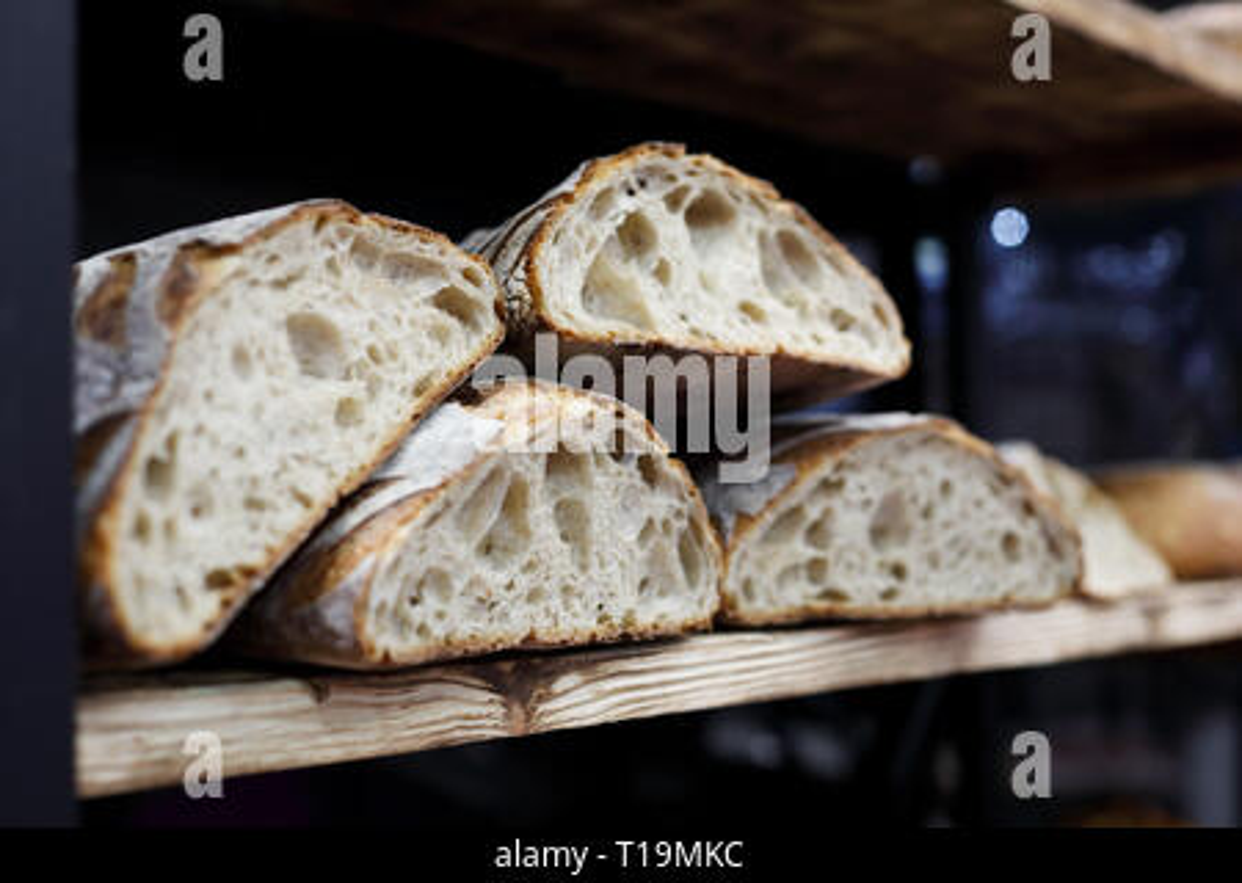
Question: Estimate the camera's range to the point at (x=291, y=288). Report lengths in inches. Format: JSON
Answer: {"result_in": 25.2}

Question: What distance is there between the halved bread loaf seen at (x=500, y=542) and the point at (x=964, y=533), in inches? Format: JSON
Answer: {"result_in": 10.2}

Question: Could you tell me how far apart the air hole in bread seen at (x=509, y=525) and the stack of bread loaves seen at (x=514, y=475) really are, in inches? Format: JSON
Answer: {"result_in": 0.8}

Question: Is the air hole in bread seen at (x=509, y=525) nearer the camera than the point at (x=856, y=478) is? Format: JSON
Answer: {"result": true}

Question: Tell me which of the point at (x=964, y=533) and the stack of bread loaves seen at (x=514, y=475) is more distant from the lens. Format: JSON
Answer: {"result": "point at (x=964, y=533)"}

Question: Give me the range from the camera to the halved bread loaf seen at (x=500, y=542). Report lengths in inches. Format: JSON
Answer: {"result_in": 26.8}

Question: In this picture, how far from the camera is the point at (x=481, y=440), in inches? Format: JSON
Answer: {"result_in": 26.4}

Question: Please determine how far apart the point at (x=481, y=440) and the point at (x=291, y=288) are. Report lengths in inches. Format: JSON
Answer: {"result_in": 3.3}

